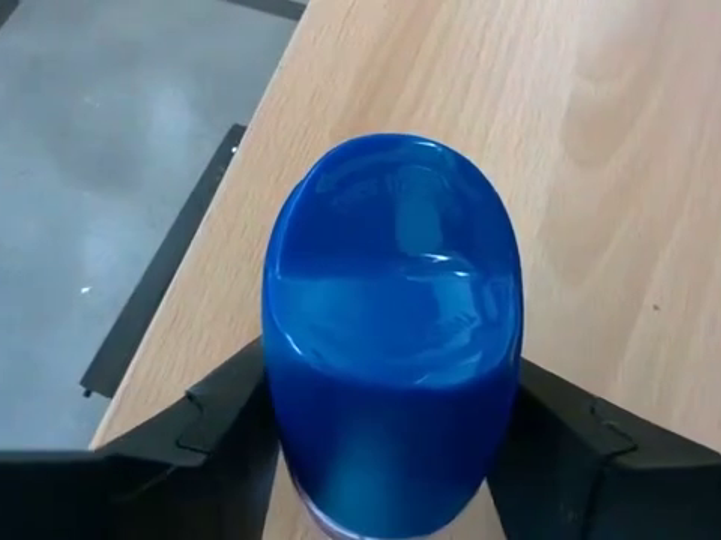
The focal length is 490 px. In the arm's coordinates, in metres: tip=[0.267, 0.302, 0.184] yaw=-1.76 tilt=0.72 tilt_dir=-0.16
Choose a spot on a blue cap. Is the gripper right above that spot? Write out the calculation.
Blue cap: at (391, 324)
Where the gripper would land: (382, 358)
Gap right in the image ≈ -0.001 m
Gap up in the image ≈ -0.003 m
Image right, in the arm's axes = (cos(yaw), sin(yaw)) = (cos(-1.76), sin(-1.76)) = (-0.188, -0.982)
Image up, in the arm's axes = (-sin(yaw), cos(yaw)) = (0.982, -0.188)
Move = gap right × image right + gap up × image up = -0.001 × (-0.188, -0.982) + (-0.003) × (0.982, -0.188) = (-0.003, 0.002) m
New position = tip + move = (0.267, 0.302) + (-0.003, 0.002) = (0.264, 0.304) m
Length of the move = √((-0.003)² + 0.002²) = 0.004 m
Lined up (within 0.02 m)? 0.004 < 0.02, so yes
